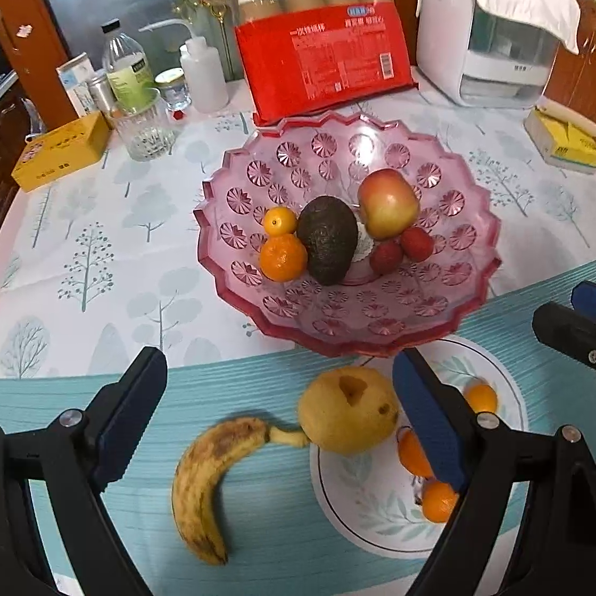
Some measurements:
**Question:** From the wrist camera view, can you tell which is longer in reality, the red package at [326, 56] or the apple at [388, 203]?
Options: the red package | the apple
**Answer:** the red package

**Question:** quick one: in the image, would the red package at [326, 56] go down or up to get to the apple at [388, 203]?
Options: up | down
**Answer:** down

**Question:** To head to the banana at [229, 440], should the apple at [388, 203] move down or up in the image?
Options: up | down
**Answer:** down

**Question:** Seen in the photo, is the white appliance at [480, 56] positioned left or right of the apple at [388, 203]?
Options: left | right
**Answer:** right

